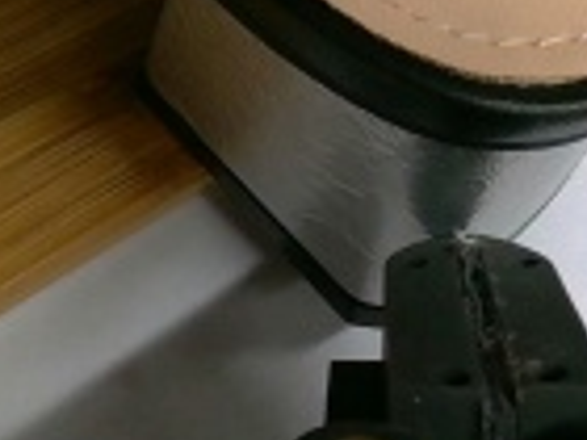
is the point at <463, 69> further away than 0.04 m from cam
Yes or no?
Yes.
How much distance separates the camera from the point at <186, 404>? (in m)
Approximately 0.125 m.
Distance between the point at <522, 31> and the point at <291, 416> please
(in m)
Approximately 0.065 m.
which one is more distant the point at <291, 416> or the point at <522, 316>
The point at <291, 416>.
